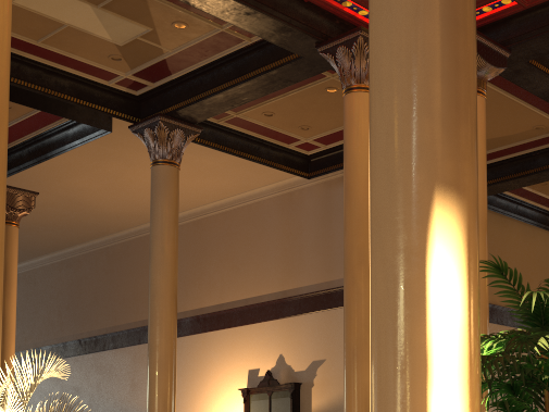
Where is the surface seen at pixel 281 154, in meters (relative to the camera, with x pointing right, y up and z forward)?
(0.09, 0.73, 14.57)

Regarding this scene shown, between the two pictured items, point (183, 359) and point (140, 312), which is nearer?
point (183, 359)

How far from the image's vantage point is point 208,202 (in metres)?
17.8

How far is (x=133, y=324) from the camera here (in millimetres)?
19043

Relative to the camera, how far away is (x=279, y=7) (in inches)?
400

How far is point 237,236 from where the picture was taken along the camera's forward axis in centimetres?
1715

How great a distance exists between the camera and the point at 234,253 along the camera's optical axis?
1712cm

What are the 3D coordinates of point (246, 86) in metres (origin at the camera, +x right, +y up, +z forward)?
(-0.32, 1.35, 11.74)

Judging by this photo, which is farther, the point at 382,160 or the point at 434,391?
the point at 382,160

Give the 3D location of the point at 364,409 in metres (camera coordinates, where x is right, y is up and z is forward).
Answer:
(0.89, -2.01, 9.35)

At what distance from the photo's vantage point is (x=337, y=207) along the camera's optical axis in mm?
15407

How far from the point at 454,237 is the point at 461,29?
0.67 meters

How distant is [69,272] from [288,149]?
27.1ft

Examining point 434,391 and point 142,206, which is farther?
point 142,206

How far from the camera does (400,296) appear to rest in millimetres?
2843

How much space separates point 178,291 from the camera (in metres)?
18.1

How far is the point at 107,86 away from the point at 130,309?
24.3 feet

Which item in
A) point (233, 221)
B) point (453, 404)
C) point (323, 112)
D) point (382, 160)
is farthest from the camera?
point (233, 221)

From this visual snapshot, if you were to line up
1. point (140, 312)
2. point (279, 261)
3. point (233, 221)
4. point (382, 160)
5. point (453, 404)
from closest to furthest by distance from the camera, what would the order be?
point (453, 404), point (382, 160), point (279, 261), point (233, 221), point (140, 312)

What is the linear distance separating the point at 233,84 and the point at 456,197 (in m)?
9.03

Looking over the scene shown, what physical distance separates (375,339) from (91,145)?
12621 mm

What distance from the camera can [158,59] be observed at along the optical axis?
38.9 feet

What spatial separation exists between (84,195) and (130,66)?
5788 mm
